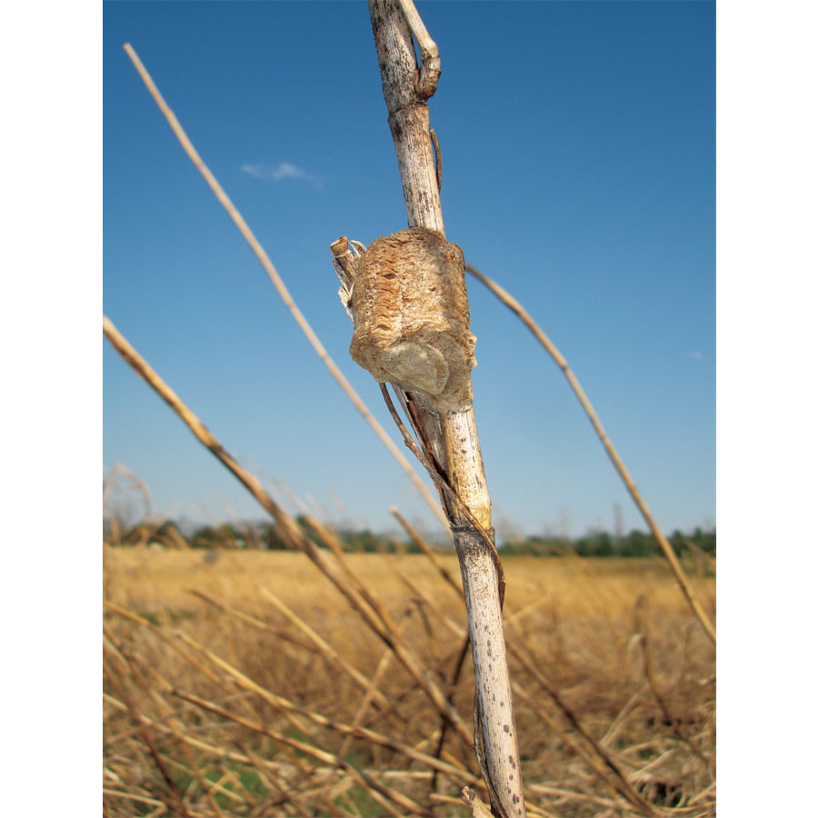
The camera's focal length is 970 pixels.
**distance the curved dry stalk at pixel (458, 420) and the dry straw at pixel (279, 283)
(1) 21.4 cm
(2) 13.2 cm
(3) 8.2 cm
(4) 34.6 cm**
2

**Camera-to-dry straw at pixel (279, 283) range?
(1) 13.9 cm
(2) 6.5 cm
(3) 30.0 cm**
3

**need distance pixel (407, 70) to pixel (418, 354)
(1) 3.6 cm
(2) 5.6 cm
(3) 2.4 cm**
2

